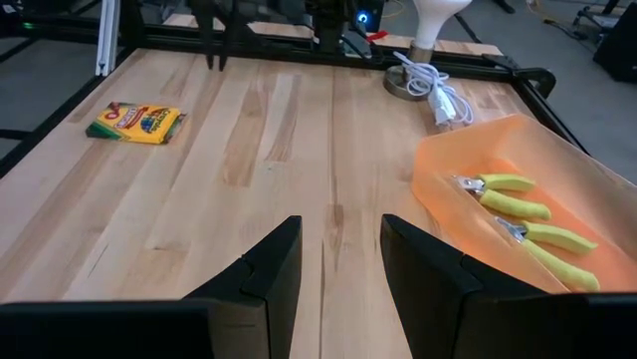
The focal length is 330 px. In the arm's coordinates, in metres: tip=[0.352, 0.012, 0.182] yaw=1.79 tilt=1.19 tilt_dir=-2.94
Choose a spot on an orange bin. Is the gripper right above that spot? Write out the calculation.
Orange bin: pixel (510, 145)
Where the gripper would land: below the picture
Error right in the picture ≈ 0.258 m
Error up in the picture ≈ 0.281 m
Picture right, in the arm's axes = (cos(yaw), sin(yaw)) = (cos(1.79), sin(1.79)) = (-0.217, 0.976)
Picture up, in the arm's axes = (-sin(yaw), cos(yaw)) = (-0.976, -0.217)
Move = error right × picture right + error up × picture up = 0.258 × (-0.217, 0.976) + 0.281 × (-0.976, -0.217) = (-0.330, 0.191) m
Target = tip + move = (0.352, 0.012) + (-0.330, 0.191) = (0.022, 0.203) m
Distance to move = √((-0.330)² + 0.191²) = 0.381 m
Lined up (within 0.02 m)? 0.381 ≥ 0.02, so no
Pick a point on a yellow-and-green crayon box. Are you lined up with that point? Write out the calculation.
Yellow-and-green crayon box: pixel (146, 124)
Where the gripper would land: below the picture
Error right in the picture ≈ -0.231 m
Error up in the picture ≈ 0.296 m
Picture right, in the arm's axes = (cos(yaw), sin(yaw)) = (cos(1.79), sin(1.79)) = (-0.217, 0.976)
Picture up, in the arm's axes = (-sin(yaw), cos(yaw)) = (-0.976, -0.217)
Move = error right × picture right + error up × picture up = -0.231 × (-0.217, 0.976) + 0.296 × (-0.976, -0.217) = (-0.239, -0.290) m
Target = tip + move = (0.352, 0.012) + (-0.239, -0.290) = (0.113, -0.278) m
Distance to move = √((-0.239)² + (-0.290)²) = 0.376 m
Lined up (within 0.02 m)? 0.376 ≥ 0.02, so no
